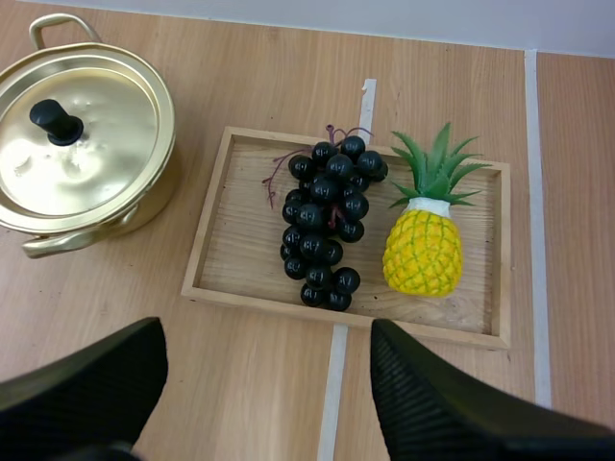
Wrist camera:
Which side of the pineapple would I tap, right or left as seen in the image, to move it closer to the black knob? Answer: right
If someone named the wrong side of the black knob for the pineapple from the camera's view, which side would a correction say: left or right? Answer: right
